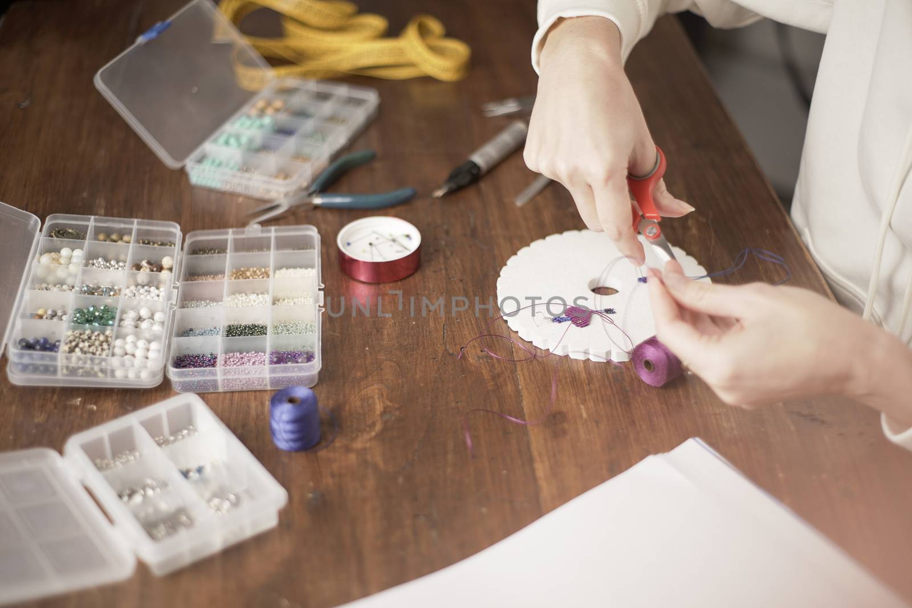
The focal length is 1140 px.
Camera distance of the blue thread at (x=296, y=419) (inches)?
27.3 inches
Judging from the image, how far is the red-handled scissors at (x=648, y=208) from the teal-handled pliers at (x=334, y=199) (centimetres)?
25.2 centimetres
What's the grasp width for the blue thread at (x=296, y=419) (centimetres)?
3.8 centimetres
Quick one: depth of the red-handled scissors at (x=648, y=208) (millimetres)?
793 millimetres
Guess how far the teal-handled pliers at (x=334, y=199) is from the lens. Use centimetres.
89.8 centimetres
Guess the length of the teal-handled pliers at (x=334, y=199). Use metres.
0.130 metres
